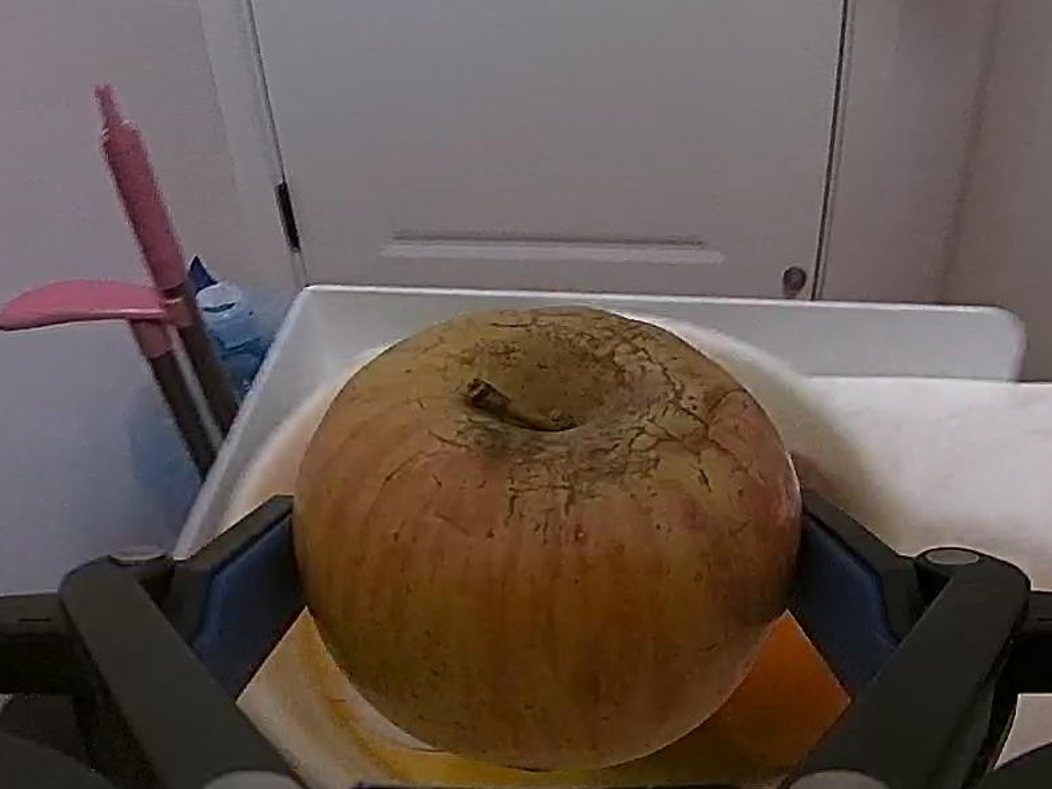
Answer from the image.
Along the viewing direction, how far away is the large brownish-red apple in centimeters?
10.9
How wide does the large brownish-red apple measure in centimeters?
6.3
